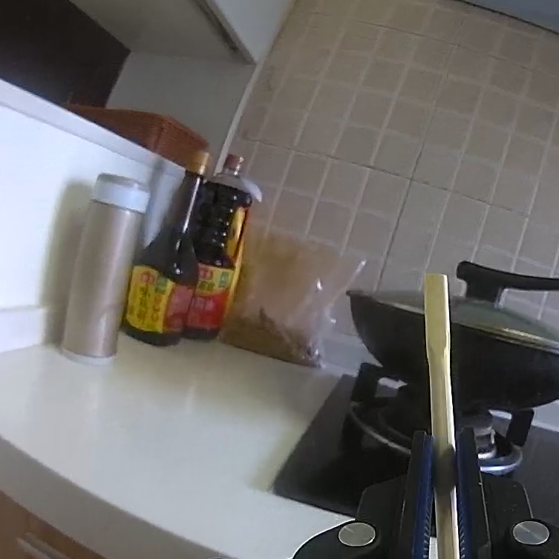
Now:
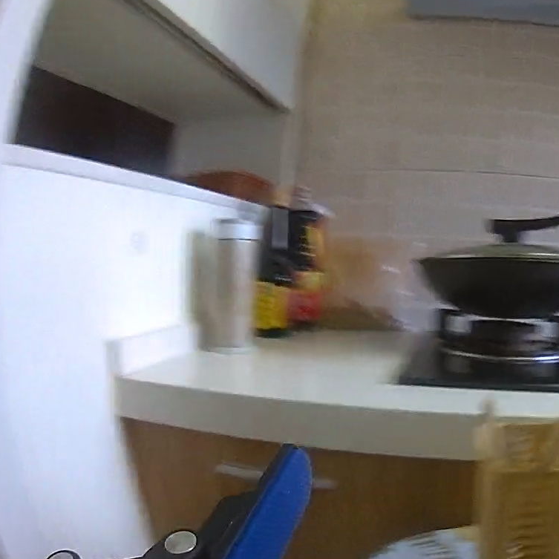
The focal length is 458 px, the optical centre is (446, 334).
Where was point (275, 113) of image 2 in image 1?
[239, 62]
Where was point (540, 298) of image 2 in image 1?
[513, 391]
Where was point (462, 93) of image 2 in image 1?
[464, 96]
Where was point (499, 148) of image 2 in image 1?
[491, 173]
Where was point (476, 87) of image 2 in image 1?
[483, 94]
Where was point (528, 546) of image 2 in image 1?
out of view
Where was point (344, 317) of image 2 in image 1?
[252, 334]
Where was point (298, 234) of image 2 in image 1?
[215, 216]
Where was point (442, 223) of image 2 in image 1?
[398, 245]
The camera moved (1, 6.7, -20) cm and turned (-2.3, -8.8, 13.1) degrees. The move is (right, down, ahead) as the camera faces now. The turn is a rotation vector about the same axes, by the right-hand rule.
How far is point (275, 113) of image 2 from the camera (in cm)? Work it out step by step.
Match in image 1: (239, 62)
Lens distortion: too large to triangulate
Depth by eye ~ 94.7 cm
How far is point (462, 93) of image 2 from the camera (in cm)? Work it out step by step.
Match in image 1: (464, 96)
Lens distortion: too large to triangulate
Depth by eye ~ 95.5 cm
